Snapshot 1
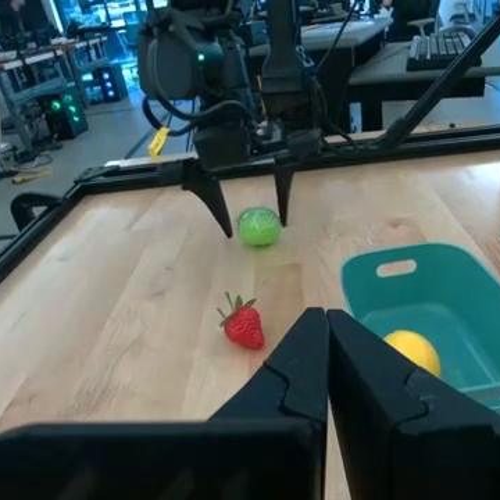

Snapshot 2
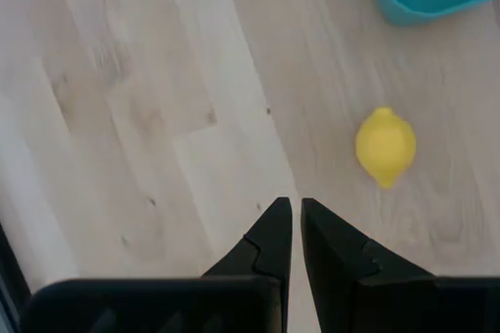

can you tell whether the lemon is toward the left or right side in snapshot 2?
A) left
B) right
B)
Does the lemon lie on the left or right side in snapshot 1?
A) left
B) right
B)
